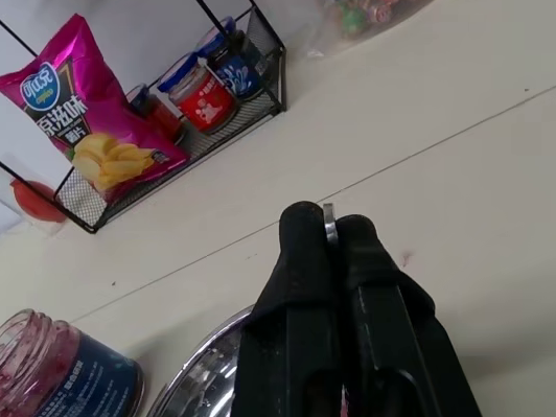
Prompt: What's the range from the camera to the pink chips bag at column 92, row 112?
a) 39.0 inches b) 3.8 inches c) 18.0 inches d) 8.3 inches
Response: c)

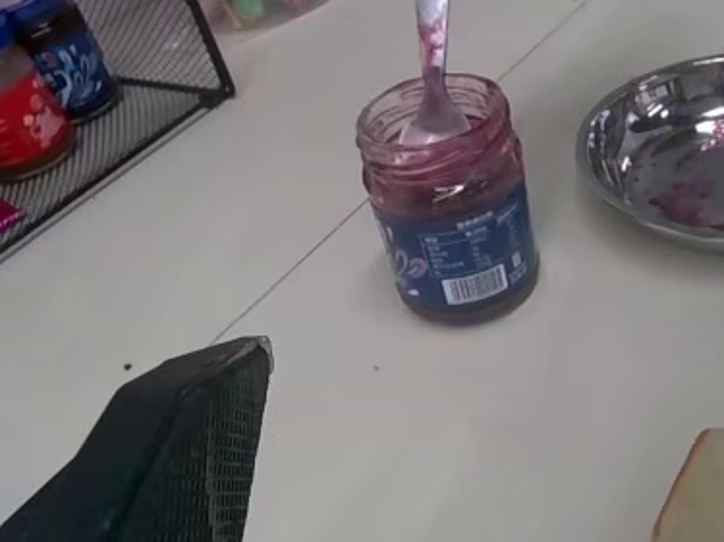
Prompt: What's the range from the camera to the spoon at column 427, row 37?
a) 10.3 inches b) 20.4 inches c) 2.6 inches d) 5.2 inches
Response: a)

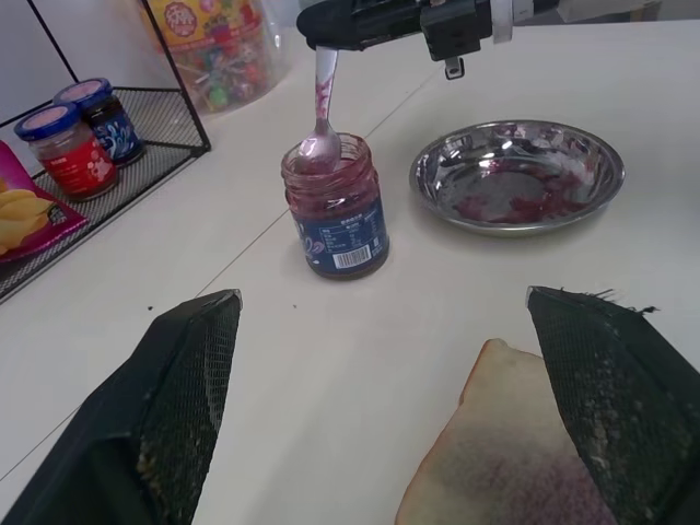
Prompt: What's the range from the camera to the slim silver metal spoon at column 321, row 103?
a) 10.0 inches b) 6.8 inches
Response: a)

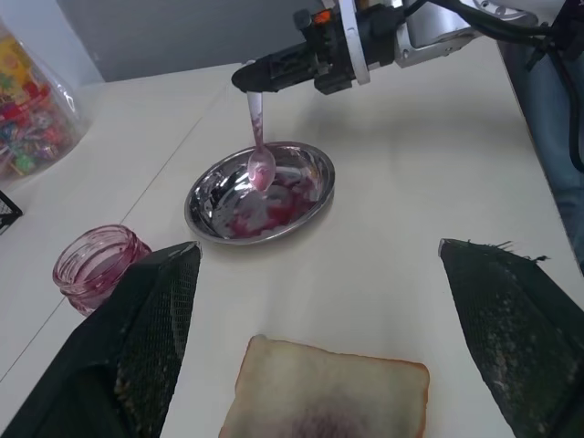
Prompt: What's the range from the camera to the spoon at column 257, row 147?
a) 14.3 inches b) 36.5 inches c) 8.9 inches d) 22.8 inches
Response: a)

